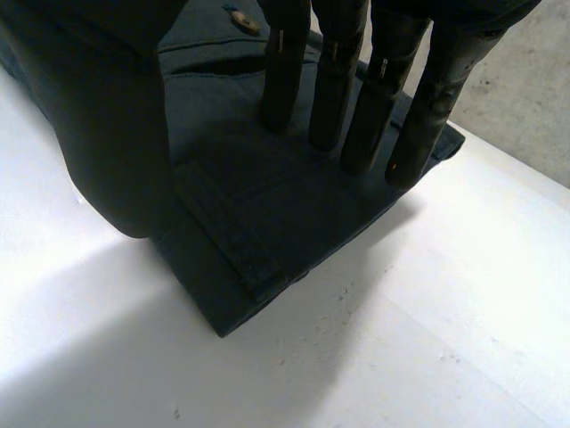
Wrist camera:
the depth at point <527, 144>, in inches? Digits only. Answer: 22.1
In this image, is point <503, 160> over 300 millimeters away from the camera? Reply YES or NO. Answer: YES
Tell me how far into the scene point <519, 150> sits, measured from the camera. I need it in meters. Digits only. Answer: 0.569
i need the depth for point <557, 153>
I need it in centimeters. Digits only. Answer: 54.3
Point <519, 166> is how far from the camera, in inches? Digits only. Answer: 21.5
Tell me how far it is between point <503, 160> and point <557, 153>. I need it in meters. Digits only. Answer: 0.089
